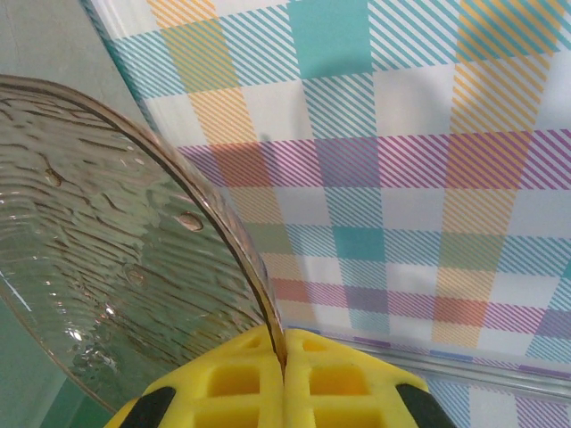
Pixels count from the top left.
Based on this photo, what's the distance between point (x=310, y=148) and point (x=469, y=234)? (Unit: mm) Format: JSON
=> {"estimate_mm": 279}
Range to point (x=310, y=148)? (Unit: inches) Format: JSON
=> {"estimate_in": 20.1}
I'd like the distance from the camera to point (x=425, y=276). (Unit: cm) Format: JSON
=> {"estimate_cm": 63.2}
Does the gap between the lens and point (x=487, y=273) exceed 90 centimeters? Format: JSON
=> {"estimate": false}
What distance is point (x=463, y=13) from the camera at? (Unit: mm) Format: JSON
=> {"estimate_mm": 342}
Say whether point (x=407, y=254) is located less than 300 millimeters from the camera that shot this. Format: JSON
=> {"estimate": false}
